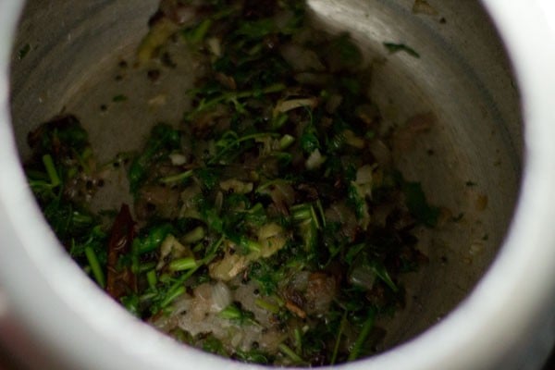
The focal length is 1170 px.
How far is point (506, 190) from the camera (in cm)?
46.3
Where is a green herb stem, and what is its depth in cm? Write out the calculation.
Pixel: (362, 337)
Edge pixels: (351, 360), (373, 310)
Size in pixels = √((373 - 351)² + (360 - 310)²) = 55 px
Real size ≈ 2.1 cm
Distance from the camera = focal length × real size / size in pixels = 1170 × 2.1 / 55 = 44.7 cm
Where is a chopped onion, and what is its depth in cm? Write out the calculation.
Pixel: (294, 104)
Edge pixels: (274, 108), (317, 100)
Size in pixels = √((317 - 274)² + (108 - 100)²) = 44 px
Real size ≈ 1.8 cm
Distance from the camera = focal length × real size / size in pixels = 1170 × 1.8 / 44 = 47.9 cm
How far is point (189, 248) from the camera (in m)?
0.460
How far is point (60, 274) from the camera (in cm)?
33.5
